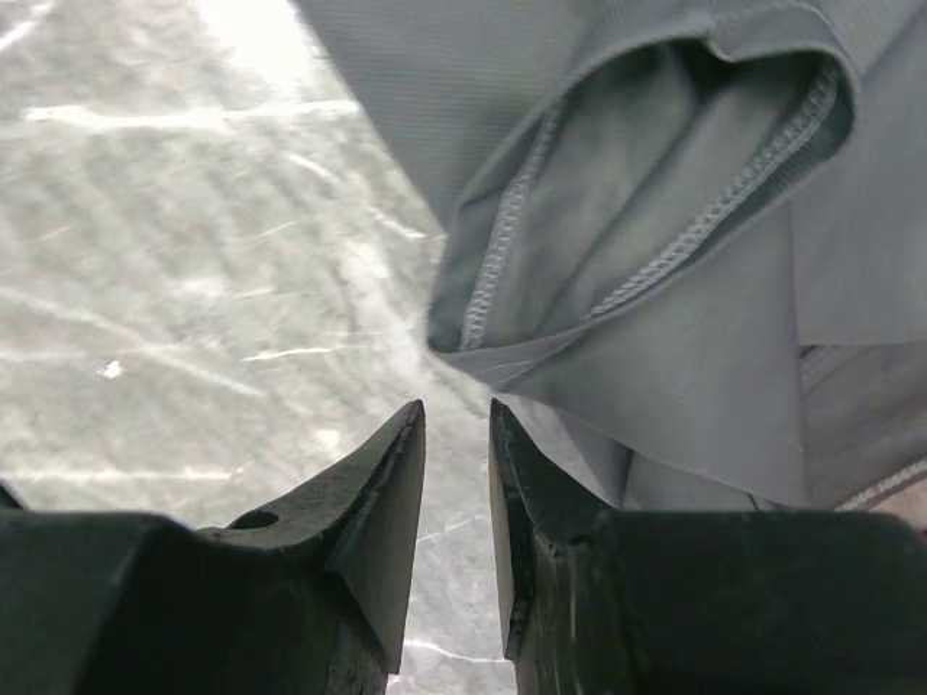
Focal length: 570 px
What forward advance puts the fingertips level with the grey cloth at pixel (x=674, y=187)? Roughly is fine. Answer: about 2 inches
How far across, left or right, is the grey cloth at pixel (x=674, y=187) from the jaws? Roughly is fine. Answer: 2 inches right
